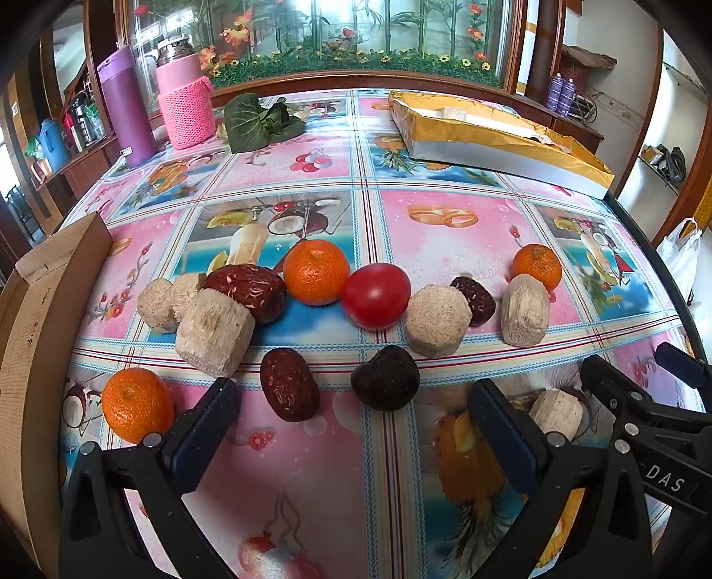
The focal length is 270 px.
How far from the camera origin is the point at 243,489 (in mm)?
85

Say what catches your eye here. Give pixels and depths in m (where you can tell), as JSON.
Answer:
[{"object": "green leaf", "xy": [254, 123], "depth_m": 0.257}, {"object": "red tomato", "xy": [376, 295], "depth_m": 0.114}, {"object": "wooden box", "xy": [40, 339]}, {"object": "dark chestnut", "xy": [385, 377], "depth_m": 0.097}]

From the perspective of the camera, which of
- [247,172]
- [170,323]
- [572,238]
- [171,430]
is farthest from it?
[247,172]

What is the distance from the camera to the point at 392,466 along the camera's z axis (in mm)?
93

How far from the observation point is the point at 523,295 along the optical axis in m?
0.114

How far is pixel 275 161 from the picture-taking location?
240 mm

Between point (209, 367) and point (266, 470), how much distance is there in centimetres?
4.8

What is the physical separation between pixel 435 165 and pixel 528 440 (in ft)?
0.813

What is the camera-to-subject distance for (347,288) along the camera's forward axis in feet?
0.395

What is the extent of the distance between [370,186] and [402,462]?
0.191m

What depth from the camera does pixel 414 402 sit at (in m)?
0.109

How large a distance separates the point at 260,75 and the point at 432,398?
132.9 centimetres

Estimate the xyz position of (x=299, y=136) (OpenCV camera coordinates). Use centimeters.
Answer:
(-6.7, -19.7, 28.4)

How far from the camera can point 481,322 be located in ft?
0.416

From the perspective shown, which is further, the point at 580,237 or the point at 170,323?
the point at 580,237

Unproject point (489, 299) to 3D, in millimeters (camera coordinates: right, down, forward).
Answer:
(68, 0, 126)

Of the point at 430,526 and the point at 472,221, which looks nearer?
the point at 430,526

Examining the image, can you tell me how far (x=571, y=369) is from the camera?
0.113m
